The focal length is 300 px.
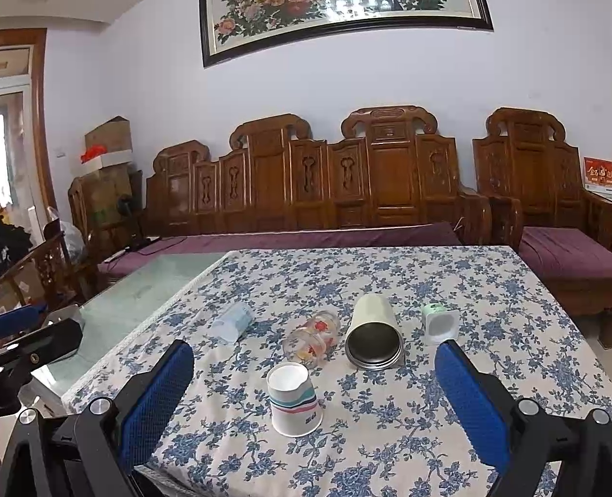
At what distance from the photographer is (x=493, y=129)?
4.224 feet

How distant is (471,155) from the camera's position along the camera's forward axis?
1.394 m

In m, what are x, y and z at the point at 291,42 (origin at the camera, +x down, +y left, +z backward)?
(-1.240, 0.096, -1.483)

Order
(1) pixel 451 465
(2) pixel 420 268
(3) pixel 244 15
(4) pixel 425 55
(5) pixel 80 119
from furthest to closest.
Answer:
(5) pixel 80 119, (3) pixel 244 15, (4) pixel 425 55, (2) pixel 420 268, (1) pixel 451 465

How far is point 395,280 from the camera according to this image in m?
0.724

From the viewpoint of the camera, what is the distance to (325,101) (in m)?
1.561

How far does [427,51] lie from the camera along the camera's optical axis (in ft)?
4.219

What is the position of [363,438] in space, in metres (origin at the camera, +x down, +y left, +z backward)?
(0.241, -0.072, -0.320)

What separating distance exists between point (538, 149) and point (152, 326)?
1.873 m

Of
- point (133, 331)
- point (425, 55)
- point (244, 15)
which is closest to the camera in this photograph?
point (133, 331)

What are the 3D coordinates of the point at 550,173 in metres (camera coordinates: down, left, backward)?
(-0.427, -1.323, -1.185)

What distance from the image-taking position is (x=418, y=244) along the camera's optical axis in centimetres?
123.2

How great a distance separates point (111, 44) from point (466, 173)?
3.054 m

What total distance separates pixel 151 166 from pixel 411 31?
6.675 feet

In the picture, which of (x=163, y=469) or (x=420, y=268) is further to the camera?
(x=420, y=268)

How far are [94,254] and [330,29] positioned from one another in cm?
202.8

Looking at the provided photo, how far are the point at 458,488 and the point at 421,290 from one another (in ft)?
1.559

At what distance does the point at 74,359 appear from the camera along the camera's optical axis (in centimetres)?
52.0

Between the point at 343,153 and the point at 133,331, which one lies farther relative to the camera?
the point at 343,153

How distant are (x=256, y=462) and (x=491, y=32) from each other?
2033mm

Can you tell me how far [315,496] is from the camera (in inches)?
9.72

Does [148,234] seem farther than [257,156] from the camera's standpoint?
Yes

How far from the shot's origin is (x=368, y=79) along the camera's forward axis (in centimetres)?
144.8
